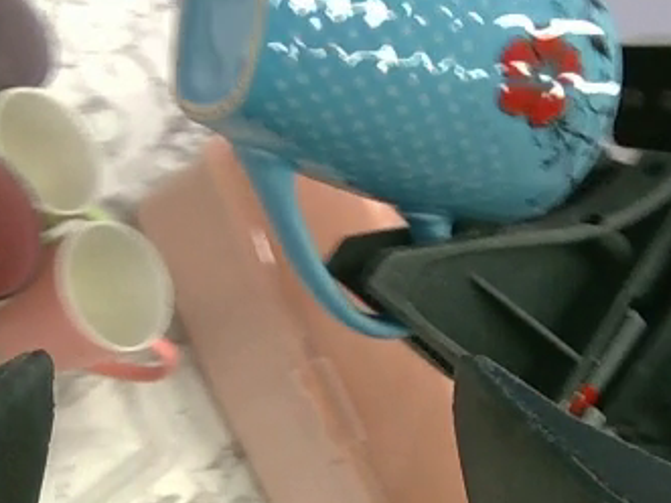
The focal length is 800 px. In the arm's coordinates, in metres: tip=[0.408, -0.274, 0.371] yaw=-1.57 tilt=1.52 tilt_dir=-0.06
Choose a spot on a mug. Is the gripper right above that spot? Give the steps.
Mug: at (424, 67)
Going straight down, the gripper lands: left of the image
Gap right in the image ≈ 0.019 m
Gap up in the image ≈ 0.077 m
Image right, in the arm's axes = (cos(yaw), sin(yaw)) = (cos(-1.57), sin(-1.57)) = (0.001, -1.000)
Image up, in the arm's axes = (-sin(yaw), cos(yaw)) = (1.000, 0.001)
Move = gap right × image right + gap up × image up = 0.019 × (0.001, -1.000) + 0.077 × (1.000, 0.001) = (0.077, -0.019) m
Goal = tip + move = (0.408, -0.274) + (0.077, -0.019) = (0.485, -0.293) m
Distance to move = √(0.077² + (-0.019)²) = 0.079 m
Lined up (within 0.02 m)? 0.079 ≥ 0.02, so no
